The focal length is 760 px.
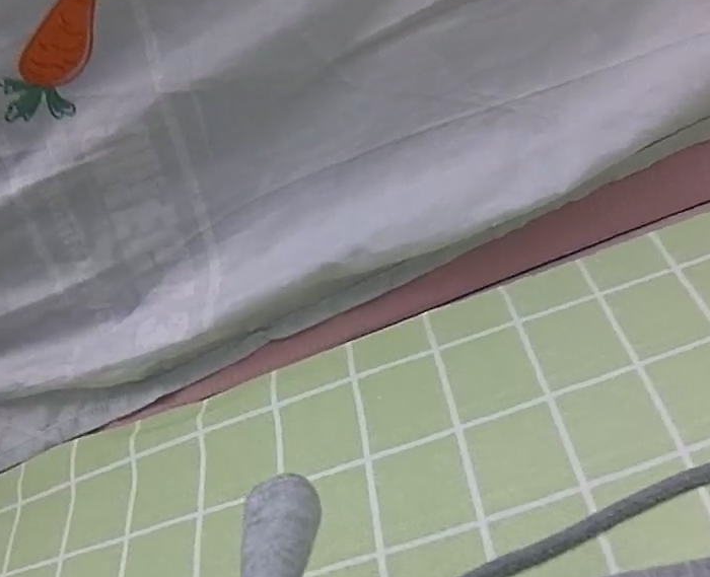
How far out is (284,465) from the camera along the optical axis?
1.018 feet

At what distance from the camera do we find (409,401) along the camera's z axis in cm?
31.3

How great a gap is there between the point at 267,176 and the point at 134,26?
9.0 cm

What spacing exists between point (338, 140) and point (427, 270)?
7.2 centimetres

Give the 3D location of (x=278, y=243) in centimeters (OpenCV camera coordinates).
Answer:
(-3.5, -2.1, 34.7)

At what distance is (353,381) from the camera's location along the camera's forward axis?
33.4 centimetres

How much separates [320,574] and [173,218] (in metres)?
0.17

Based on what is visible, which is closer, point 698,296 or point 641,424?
point 641,424

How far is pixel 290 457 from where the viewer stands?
12.28 inches

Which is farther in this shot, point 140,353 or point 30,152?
point 140,353

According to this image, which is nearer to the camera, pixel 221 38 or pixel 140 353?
pixel 221 38

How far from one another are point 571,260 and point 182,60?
0.644ft

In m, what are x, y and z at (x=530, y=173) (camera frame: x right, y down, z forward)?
(0.078, -0.052, 0.328)

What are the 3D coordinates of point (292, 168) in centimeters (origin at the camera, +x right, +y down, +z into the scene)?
(-2.7, -5.4, 33.8)

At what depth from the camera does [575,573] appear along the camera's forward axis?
0.730 ft

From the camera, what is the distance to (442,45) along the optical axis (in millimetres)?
318

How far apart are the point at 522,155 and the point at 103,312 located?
21.2cm

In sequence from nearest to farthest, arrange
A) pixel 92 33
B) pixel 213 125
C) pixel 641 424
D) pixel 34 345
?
pixel 641 424 → pixel 92 33 → pixel 213 125 → pixel 34 345

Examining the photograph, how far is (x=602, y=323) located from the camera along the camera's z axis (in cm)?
30.6

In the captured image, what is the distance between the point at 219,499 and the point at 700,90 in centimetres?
28.1

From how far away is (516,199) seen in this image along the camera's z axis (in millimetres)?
327

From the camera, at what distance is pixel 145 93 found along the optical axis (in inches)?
12.16

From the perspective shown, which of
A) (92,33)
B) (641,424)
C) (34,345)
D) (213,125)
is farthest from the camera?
(34,345)
